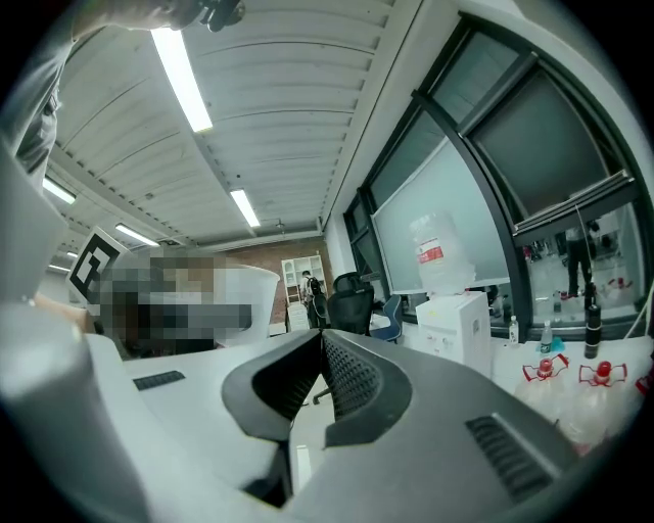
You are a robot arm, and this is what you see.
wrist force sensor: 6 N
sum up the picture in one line A wide-angle wrist camera view of an office-like room, with the grey and black gripper in front and large windows on the right.
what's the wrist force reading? 6 N
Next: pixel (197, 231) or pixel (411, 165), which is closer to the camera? Pixel (411, 165).
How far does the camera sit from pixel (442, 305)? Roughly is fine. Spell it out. Sixty-two centimetres.
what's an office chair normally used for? It's used for sitting on while working at a desk.
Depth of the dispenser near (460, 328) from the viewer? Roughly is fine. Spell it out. Fifty centimetres.
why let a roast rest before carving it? Resting helps the meat hold on to more of its juices when it's cut.
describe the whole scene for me This is a fisheye view of an indoor workspace with a pale ribbed ceiling and bright strip lights. Dark-framed windows run along the right, with bottles and jugs on a white surface below them. Part of the left side is pixelated, and chairs and a person are visible further back.
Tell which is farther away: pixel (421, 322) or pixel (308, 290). Pixel (308, 290).
